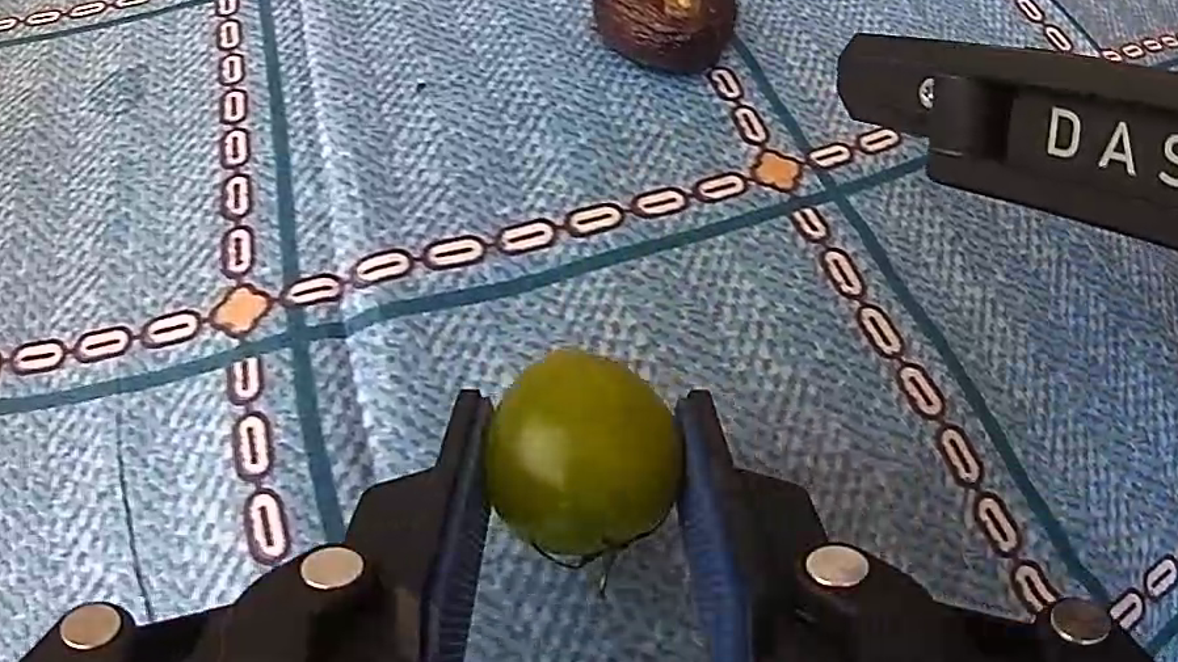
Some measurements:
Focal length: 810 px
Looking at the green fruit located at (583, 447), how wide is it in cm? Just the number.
2.8
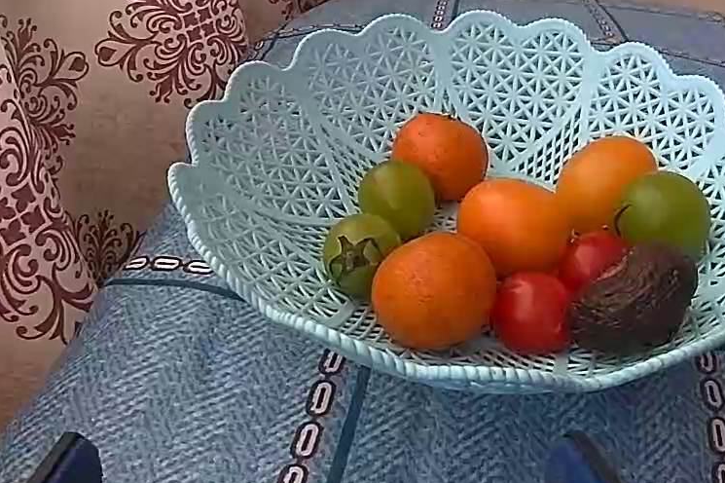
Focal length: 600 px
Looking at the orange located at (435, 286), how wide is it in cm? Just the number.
3.8
